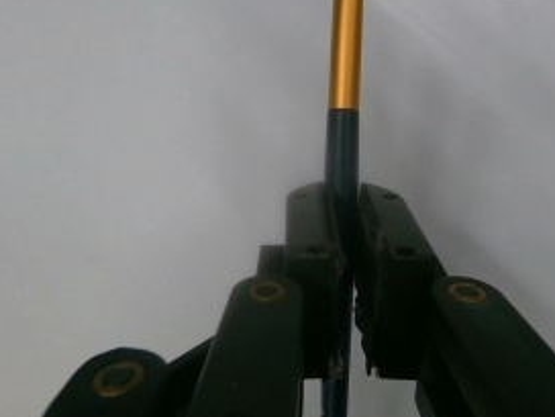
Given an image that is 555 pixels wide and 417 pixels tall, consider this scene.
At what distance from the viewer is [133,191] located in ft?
0.545

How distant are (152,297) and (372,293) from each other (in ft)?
0.341

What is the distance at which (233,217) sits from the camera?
6.36 inches

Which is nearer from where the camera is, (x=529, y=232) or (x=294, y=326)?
(x=294, y=326)

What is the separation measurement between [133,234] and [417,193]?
10.4 centimetres

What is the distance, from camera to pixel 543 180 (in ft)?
0.506

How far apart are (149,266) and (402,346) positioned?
109mm

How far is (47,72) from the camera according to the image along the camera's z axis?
176 millimetres

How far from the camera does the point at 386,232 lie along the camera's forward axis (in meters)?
0.078

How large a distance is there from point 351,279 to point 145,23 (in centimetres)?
14.1

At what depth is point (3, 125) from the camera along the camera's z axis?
17.4 centimetres

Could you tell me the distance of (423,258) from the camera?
73 mm

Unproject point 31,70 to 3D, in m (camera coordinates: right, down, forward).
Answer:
(-0.096, -0.054, 0.177)

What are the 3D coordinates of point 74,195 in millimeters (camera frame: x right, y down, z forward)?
(-75, -5, 168)

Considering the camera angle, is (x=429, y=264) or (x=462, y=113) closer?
(x=429, y=264)

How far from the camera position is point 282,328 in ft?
0.206

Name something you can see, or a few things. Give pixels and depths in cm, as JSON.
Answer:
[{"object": "pencil", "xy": [345, 80], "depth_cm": 8.4}]

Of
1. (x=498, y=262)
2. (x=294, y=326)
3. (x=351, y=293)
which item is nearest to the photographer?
(x=294, y=326)
